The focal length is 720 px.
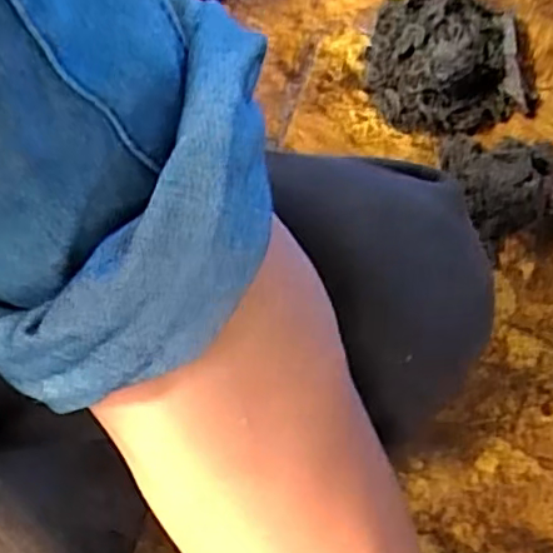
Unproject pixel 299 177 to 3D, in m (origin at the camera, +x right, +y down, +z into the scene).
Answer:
(0.009, -0.039, 0.295)

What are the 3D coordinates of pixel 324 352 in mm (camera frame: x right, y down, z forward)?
(15, 24, 222)

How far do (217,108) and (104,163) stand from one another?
1.18 inches

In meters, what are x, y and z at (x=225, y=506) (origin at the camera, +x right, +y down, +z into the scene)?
(-0.016, 0.075, 0.225)

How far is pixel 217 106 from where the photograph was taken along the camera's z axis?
0.18 m

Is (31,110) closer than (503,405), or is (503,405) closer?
(31,110)

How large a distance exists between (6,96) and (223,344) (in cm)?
8.5

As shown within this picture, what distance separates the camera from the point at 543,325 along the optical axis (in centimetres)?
80.6

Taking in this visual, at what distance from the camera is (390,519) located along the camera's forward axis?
9.83 inches

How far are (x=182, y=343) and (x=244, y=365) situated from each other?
2.3 centimetres

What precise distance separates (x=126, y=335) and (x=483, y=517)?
0.64 m

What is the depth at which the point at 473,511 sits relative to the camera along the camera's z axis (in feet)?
2.38

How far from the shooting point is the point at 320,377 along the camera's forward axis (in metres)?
0.22

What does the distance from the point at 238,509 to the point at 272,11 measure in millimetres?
800

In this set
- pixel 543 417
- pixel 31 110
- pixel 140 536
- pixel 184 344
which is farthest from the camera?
pixel 543 417

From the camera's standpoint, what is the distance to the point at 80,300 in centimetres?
17.2

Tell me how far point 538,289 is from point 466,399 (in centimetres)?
15.6

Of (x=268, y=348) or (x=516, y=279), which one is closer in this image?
(x=268, y=348)

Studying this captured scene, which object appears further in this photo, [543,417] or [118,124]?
[543,417]

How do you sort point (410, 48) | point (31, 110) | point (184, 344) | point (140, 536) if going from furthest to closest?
point (410, 48), point (140, 536), point (184, 344), point (31, 110)

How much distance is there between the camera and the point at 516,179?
30.96 inches

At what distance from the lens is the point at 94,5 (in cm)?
17.7

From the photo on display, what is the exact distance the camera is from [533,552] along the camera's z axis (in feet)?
2.35
